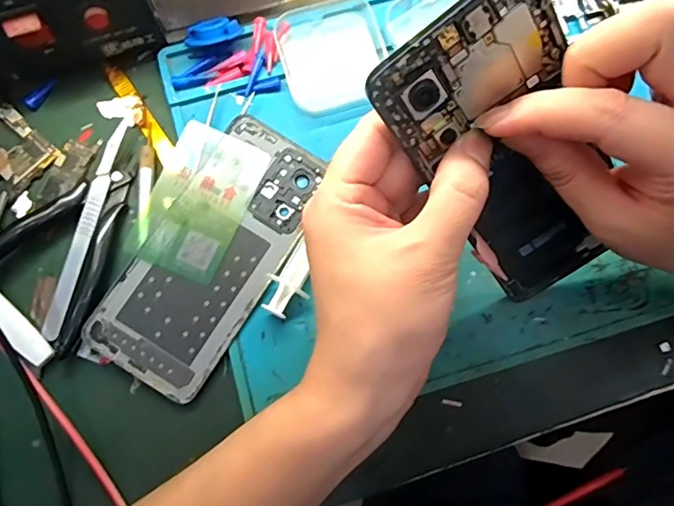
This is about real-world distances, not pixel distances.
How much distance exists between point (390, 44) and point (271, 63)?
0.075 metres

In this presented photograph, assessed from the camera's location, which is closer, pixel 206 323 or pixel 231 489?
pixel 231 489

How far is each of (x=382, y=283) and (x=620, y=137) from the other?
0.325ft

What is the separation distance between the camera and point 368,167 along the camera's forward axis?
211mm

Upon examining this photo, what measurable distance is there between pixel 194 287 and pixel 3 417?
4.89 inches

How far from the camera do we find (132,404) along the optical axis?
0.276 m

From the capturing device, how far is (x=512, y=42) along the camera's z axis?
19.4 cm

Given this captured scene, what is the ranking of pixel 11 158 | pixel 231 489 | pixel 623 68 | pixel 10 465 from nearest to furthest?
pixel 623 68
pixel 231 489
pixel 10 465
pixel 11 158

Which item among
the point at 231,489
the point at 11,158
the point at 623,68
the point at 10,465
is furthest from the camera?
the point at 11,158

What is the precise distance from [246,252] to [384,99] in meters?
0.132

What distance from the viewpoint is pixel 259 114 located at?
1.031 feet

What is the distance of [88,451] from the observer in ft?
0.872

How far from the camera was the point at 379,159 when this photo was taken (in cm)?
21.3

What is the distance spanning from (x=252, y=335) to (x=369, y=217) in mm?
115

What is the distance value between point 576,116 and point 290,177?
16.5cm

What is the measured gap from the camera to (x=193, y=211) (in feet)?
0.958

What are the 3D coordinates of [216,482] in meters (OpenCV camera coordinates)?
(-0.049, 0.093, 0.205)

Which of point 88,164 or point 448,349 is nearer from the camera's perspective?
point 448,349

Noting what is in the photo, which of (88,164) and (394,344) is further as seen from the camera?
(88,164)

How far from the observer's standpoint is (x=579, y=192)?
21.1 cm

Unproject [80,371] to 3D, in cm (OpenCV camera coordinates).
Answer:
(-14.2, 6.5, 28.1)

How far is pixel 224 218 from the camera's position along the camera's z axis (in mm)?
293

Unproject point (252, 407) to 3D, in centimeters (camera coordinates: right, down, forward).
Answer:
(-4.6, 8.4, 27.4)
